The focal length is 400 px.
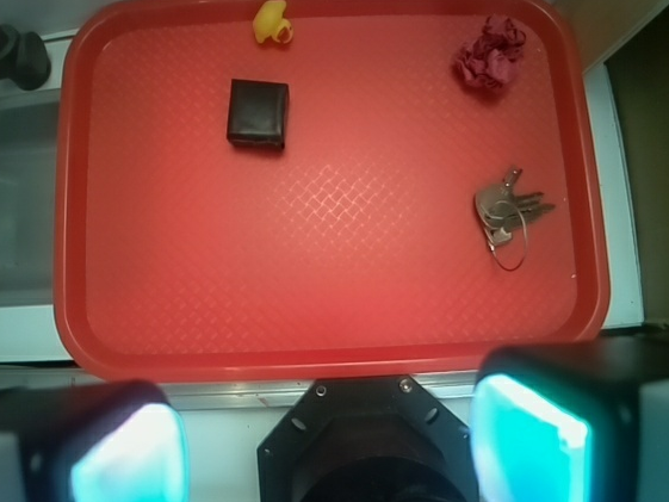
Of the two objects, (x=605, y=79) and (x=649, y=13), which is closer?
(x=649, y=13)

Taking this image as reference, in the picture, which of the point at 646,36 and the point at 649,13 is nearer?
the point at 649,13

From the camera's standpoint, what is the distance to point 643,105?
29.2cm

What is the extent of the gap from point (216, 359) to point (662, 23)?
0.411 m

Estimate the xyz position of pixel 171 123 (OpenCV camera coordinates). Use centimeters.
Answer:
(-12.9, -10.1, 30.8)

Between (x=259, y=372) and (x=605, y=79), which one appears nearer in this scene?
(x=259, y=372)

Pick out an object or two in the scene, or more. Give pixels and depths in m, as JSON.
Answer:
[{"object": "big red tray", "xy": [329, 297], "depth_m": 0.293}, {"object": "small yellow duck", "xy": [271, 23], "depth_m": 0.302}, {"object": "black block", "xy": [258, 110], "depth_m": 0.288}, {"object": "red paper", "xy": [491, 54], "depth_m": 0.281}]

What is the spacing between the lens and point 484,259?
29.9 centimetres

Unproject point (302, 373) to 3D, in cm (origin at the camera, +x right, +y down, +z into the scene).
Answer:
(-2.3, 8.6, 27.3)

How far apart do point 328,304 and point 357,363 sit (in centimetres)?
4.8

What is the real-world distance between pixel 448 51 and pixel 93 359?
36.4 cm

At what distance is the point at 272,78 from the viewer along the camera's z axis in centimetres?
31.4

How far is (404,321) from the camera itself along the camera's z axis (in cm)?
29.3

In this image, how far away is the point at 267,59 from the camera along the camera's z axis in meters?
0.316

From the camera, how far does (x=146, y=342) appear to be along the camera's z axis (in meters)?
0.286

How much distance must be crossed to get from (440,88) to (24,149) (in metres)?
0.347

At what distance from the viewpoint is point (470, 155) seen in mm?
309

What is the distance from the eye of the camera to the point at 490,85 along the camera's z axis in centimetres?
29.9
